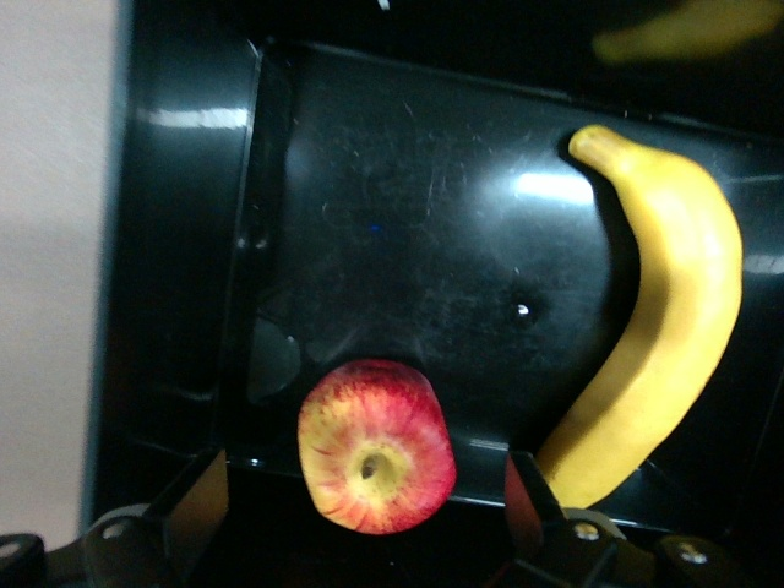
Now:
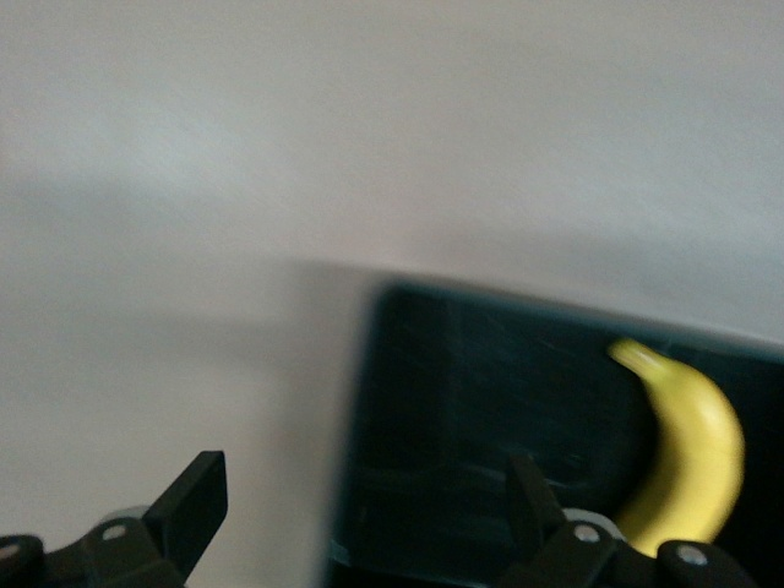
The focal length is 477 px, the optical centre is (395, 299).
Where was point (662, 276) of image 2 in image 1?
hidden
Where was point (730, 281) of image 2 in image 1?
hidden
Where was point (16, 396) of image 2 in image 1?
out of view
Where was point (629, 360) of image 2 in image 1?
[593, 155]
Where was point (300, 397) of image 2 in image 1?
hidden
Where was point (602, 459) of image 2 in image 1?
[565, 309]
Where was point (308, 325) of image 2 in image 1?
hidden
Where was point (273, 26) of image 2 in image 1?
out of view
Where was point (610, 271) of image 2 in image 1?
hidden
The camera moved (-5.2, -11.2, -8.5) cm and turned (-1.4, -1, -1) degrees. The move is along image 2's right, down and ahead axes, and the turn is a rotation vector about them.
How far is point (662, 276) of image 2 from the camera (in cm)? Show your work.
Same point in image 1: hidden, so can't triangulate
Depth ≈ 30.8 cm
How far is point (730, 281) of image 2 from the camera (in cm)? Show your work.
Same point in image 1: hidden, so can't triangulate
Depth ≈ 30.8 cm
